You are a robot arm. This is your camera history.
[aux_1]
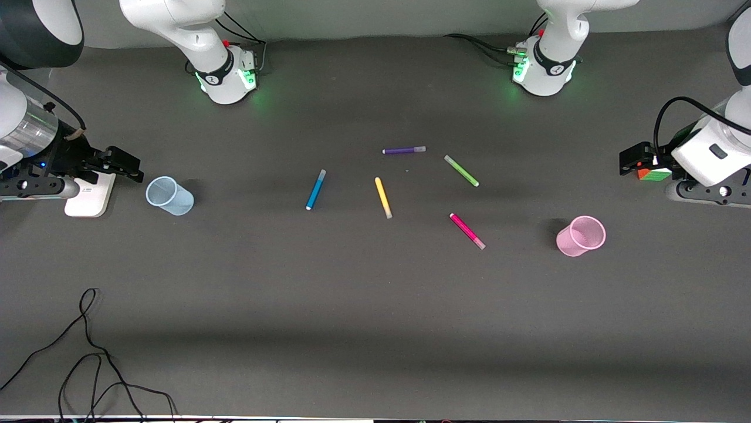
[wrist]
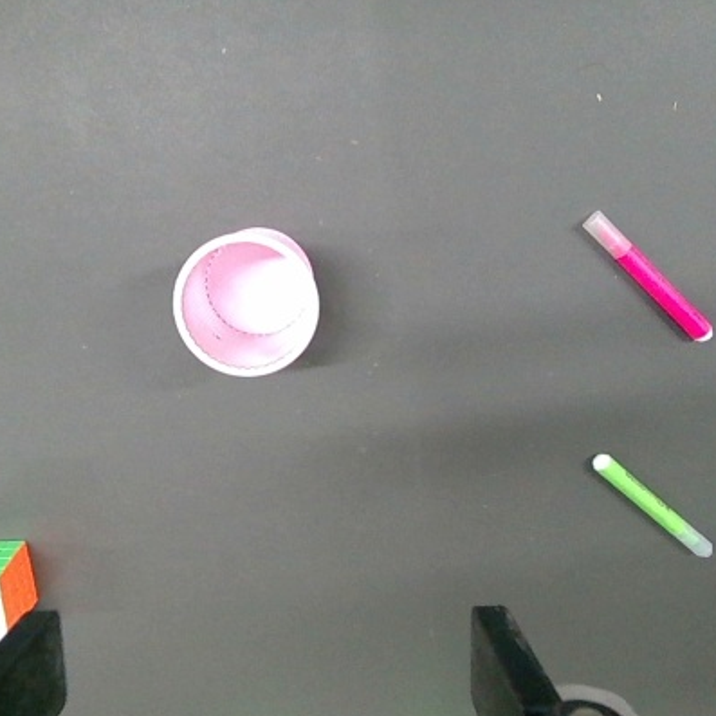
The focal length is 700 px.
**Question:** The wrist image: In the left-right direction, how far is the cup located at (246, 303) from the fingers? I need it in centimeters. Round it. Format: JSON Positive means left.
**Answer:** {"left_cm": 4}

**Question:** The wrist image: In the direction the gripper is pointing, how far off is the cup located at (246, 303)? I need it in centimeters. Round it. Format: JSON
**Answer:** {"value_cm": 37}

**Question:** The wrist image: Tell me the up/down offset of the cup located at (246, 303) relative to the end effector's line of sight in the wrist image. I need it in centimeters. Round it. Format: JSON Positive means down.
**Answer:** {"down_cm": -9}

